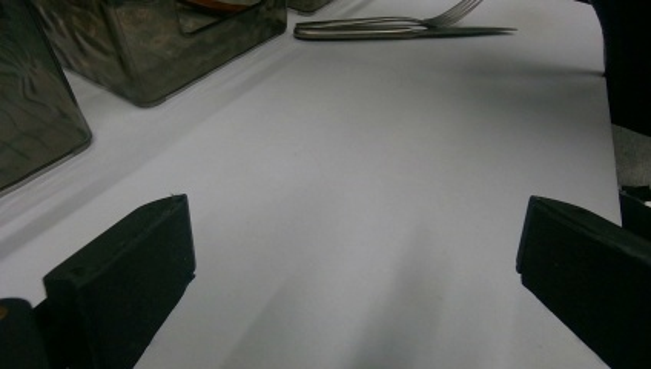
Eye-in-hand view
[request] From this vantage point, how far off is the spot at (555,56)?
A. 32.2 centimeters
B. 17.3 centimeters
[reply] A
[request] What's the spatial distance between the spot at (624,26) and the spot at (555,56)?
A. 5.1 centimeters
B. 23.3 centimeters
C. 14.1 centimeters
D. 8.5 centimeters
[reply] A
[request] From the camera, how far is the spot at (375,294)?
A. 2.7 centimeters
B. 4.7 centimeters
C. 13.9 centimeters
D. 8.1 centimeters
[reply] C
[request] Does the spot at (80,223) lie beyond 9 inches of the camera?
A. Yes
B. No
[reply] B
